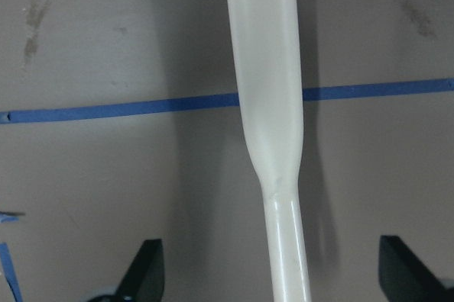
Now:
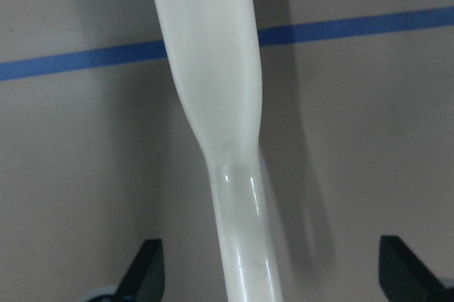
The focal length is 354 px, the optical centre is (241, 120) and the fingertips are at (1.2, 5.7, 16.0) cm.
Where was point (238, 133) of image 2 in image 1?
[286, 172]
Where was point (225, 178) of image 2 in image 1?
[275, 201]
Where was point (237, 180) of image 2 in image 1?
[283, 203]
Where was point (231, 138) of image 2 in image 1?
[281, 175]
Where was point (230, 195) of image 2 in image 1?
[277, 214]
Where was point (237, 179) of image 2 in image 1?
[283, 203]
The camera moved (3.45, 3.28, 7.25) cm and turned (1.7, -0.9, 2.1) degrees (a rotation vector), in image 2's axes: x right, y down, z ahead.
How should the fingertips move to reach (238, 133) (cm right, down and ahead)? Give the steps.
Match in image 1: (286, 172)
Lens distortion: small
With the camera's turn undone = (286, 172) rotated by (-1.7, 0.9, -2.1) degrees = (294, 181)
Disparity in x = 294 − 238 = 56 px
Pixels from centre = 294 − 241 = 53 px
Depth = (focal length × move right − pixels from centre × move ahead) / disparity = (354 × 3.45 − 53 × 7.25) / 56 = (1221.3 − 384.25) / 56 = 837.05 / 56 = 14.9 cm
Right of the camera = (x − centre x) × depth / focal length = (238 − 241) × 14.9 / 354 = -0.1 cm
Down from the camera = (y − centre y) × depth / focal length = (133 − 120) × 14.9 / 354 = 0.5 cm
Offset = (right, down, depth) − fingertips = (-0.1, 0.5, 14.9) − (1.2, 5.7, 16.0) = (-1.3, -5.2, -1.1) cm
Would closing now pinch that exact spot? no
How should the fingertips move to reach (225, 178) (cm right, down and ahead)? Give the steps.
Match in image 1: (275, 201)
Lens distortion: small
With the camera's turn undone = (275, 201) rotated by (-1.7, 0.9, -2.1) degrees = (284, 211)
Disparity in x = 284 − 225 = 59 px
Pixels from centre = 284 − 241 = 43 px
Depth = (focal length × move right − pixels from centre × move ahead) / disparity = (354 × 3.45 − 43 × 7.25) / 59 = (1221.3 − 311.75) / 59 = 909.55 / 59 = 15.4 cm
Right of the camera = (x − centre x) × depth / focal length = (225 − 241) × 15.4 / 354 = -0.7 cm
Down from the camera = (y − centre y) × depth / focal length = (178 − 120) × 15.4 / 354 = 2.5 cm
Offset = (right, down, depth) − fingertips = (-0.7, 2.5, 15.4) − (1.2, 5.7, 16.0) = (-1.9, -3.2, -0.6) cm
Would closing now pinch that exact spot? no
